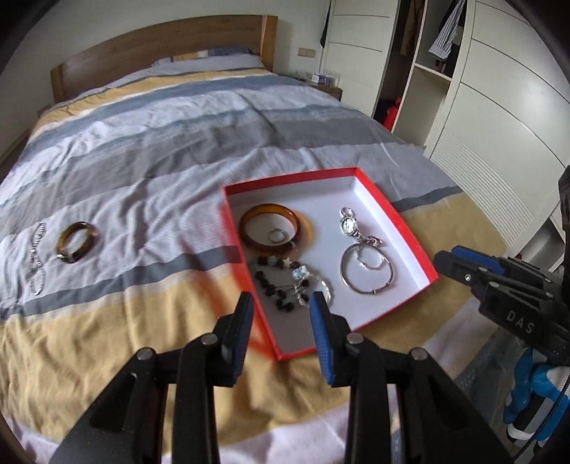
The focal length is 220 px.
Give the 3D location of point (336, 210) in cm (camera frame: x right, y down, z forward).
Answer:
(7.7, -4.3, 30.4)

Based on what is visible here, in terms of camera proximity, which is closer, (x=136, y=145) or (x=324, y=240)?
(x=324, y=240)

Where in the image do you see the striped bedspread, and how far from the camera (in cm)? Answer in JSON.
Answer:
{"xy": [143, 143], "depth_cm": 39.7}

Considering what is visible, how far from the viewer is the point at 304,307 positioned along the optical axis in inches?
8.52

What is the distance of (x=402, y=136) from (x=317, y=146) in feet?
4.28

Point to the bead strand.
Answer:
[270, 291]

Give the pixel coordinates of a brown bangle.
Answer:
(76,242)

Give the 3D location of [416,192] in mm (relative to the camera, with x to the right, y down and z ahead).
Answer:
(255, -91, 351)

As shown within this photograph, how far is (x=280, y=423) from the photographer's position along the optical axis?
0.14 meters

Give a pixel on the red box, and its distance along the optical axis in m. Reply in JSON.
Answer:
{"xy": [399, 218], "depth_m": 0.257}

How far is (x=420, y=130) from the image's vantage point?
1281 mm

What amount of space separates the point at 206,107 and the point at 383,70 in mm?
1246

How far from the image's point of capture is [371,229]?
0.29 metres

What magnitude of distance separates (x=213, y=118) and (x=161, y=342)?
0.51 metres

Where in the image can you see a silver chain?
[35, 258]

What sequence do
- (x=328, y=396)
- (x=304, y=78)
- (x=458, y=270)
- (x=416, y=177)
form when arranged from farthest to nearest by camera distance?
(x=304, y=78)
(x=416, y=177)
(x=328, y=396)
(x=458, y=270)

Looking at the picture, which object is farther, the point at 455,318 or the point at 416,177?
the point at 416,177

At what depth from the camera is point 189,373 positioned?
0.06 metres

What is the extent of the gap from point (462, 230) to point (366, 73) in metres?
1.46

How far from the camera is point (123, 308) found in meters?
0.18

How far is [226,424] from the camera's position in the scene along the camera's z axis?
0.13m

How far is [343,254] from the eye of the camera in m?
0.26
